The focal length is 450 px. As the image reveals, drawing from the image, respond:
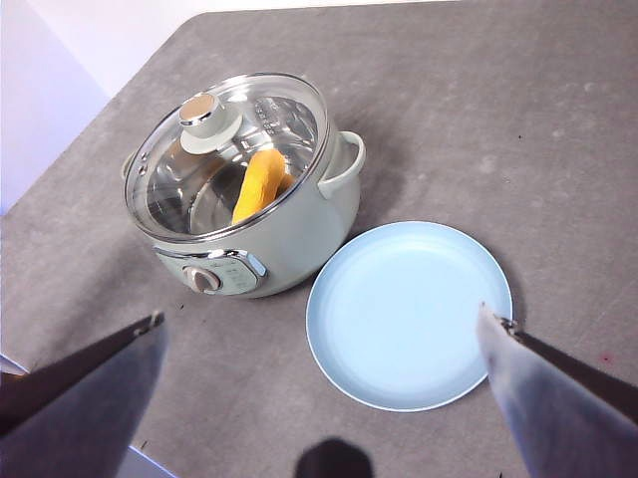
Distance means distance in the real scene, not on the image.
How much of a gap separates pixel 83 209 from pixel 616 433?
797mm

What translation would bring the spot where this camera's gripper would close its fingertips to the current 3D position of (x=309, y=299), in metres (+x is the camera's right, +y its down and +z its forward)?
(-0.018, 0.040, 0.342)

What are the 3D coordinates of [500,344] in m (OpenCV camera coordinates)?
(0.046, 0.028, 0.119)

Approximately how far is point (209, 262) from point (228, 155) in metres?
0.18

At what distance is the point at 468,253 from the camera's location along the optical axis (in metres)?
0.46

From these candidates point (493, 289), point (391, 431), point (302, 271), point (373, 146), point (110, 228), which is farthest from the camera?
point (110, 228)

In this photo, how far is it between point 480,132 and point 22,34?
4.390ft

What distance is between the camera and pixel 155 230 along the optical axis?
45.6 centimetres

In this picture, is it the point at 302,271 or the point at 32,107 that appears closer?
the point at 302,271

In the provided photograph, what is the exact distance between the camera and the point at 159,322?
123mm

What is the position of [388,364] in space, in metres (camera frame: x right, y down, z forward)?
(0.058, 0.122, 0.429)

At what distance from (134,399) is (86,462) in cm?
1.9

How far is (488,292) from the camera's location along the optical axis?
0.43m

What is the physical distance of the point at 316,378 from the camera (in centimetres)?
45.0

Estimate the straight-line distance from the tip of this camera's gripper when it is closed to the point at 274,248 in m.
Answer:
0.31

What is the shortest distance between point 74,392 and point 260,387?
1.303 ft

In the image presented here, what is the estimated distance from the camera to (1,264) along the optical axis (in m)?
0.72

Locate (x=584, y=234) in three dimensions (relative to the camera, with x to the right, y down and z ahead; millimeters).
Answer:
(252, -3, 443)

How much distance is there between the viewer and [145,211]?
19.18 inches

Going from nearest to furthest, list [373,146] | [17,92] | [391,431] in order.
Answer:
1. [391,431]
2. [373,146]
3. [17,92]

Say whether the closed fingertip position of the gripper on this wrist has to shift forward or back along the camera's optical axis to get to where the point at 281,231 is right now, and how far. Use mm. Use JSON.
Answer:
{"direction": "forward", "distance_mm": 296}

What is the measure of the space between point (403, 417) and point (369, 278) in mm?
145

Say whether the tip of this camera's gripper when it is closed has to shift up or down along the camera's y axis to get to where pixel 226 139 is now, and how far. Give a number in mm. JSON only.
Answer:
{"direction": "up", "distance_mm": 124}

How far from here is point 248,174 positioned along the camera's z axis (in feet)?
1.73

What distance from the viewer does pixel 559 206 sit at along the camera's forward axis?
46.8 cm

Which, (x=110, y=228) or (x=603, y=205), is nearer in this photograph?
(x=603, y=205)

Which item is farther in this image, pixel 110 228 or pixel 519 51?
pixel 110 228
